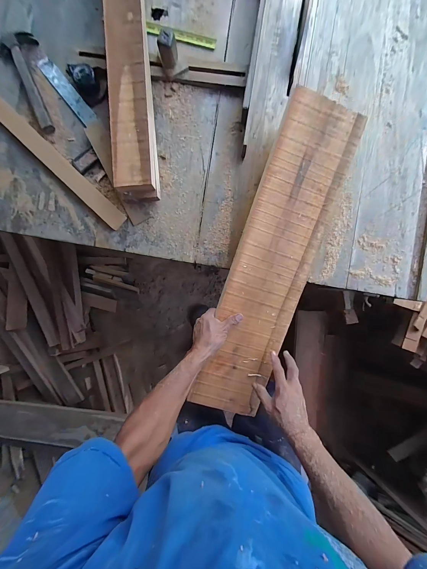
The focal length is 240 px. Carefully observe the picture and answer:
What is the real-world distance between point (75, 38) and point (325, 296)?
1151 mm

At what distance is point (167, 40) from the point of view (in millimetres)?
532

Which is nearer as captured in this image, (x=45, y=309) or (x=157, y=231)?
(x=157, y=231)

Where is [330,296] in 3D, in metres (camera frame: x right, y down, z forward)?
(0.496, 0.050, 1.020)

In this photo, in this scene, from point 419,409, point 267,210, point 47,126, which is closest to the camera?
point 267,210

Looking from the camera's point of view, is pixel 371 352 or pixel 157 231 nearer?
pixel 157 231

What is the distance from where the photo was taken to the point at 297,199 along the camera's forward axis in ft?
1.754

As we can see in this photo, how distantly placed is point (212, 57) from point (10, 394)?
1919mm

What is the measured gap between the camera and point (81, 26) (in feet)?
2.029

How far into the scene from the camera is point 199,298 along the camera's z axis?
1242 mm

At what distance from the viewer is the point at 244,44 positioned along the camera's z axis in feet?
2.022

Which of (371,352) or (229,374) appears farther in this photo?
(371,352)

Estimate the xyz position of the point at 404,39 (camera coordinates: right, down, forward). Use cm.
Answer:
(48.6, -62.5, 61.1)

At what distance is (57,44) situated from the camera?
61.8cm

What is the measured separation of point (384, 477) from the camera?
1.343 meters

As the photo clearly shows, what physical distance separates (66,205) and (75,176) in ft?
0.249

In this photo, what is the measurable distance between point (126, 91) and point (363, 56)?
1.956 feet

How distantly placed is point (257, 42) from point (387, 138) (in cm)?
38.8

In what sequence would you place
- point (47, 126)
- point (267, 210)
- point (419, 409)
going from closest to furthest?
1. point (267, 210)
2. point (47, 126)
3. point (419, 409)

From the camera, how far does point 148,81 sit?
564 mm

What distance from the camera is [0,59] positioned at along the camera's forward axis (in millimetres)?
626

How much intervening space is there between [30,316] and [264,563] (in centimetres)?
128.2

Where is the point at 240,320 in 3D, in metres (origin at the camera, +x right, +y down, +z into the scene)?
(0.062, 0.081, 0.542)
